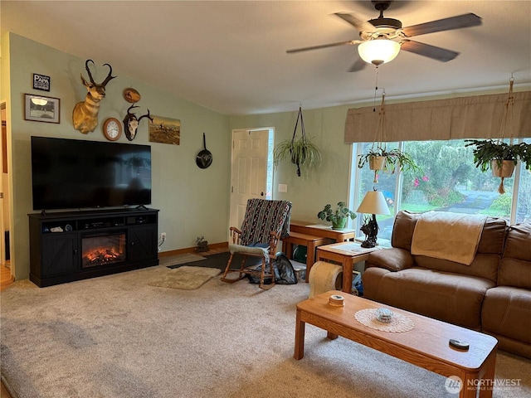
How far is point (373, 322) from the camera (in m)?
2.279
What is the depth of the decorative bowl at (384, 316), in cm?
230.5
